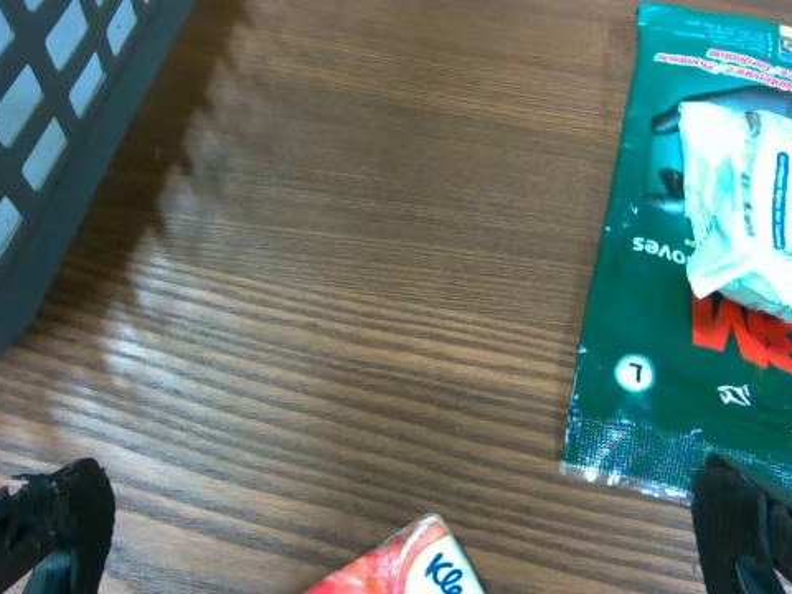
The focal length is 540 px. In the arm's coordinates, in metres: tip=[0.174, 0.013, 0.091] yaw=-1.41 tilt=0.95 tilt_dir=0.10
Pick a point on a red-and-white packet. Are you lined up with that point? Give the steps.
Red-and-white packet: pixel (419, 563)
Going straight down, the gripper lands at: (385, 534)
Offset right in the image ≈ 0.012 m
Offset up in the image ≈ -0.010 m
Image right, in the arm's axes = (cos(yaw), sin(yaw)) = (cos(-1.41), sin(-1.41)) = (0.160, -0.987)
Image up, in the arm's axes = (-sin(yaw), cos(yaw)) = (0.987, 0.160)
Move = offset right · image right + offset up · image up = 0.012 · (0.160, -0.987) + (-0.010) · (0.987, 0.160) = (-0.008, -0.013) m
Goal = tip + move = (0.174, 0.013) + (-0.008, -0.013) = (0.166, 0.000) m
Distance to move = √((-0.008)² + (-0.013)²) = 0.015 m
Lined up (within 0.02 m)? 0.015 < 0.02, so yes
